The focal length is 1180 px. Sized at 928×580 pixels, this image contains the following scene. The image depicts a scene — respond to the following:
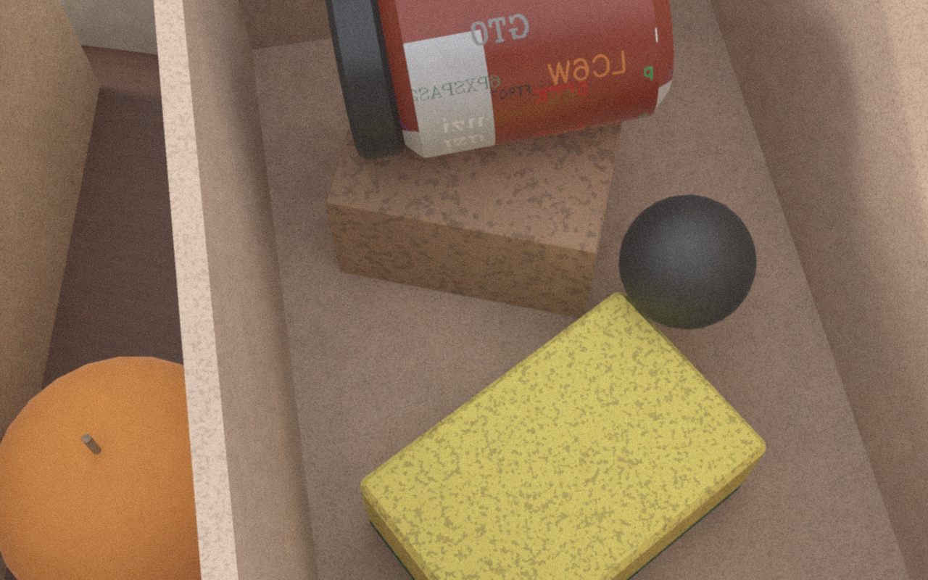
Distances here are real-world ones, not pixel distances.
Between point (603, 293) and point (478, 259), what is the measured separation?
5.5 centimetres

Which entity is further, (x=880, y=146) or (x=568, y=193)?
(x=568, y=193)

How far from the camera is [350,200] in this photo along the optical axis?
1.258ft

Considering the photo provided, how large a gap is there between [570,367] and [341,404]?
0.086m

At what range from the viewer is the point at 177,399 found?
0.339m

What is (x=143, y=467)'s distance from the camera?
325mm

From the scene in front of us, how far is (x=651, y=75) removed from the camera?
0.348 m

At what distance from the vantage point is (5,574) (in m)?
0.385

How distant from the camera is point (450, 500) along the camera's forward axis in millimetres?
351

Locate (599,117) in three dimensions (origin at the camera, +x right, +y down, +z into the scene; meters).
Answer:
(0.042, -0.053, 0.361)

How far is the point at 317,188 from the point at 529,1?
0.138 meters

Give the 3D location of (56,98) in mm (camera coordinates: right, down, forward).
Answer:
(-146, -68, 422)

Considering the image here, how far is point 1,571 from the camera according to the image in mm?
382

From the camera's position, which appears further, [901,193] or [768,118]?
[768,118]

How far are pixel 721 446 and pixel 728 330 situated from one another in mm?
71

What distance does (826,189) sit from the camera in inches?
15.57

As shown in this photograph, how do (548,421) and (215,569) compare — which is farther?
(548,421)
